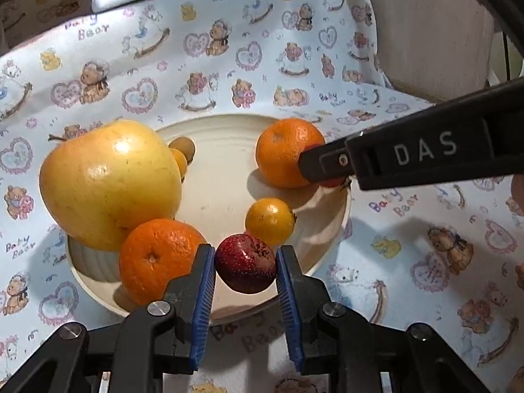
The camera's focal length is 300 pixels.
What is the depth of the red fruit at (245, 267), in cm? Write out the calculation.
Actual span ≈ 2.4 cm
Edges: (245, 233), (245, 293)
Span in pixels = 293 - 233 = 60 px
Distance = focal length × actual span / span in pixels = 300 × 2.4 / 60 = 12.0 cm
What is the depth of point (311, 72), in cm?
35.4
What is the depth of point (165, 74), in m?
0.265
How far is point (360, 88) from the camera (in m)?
0.395
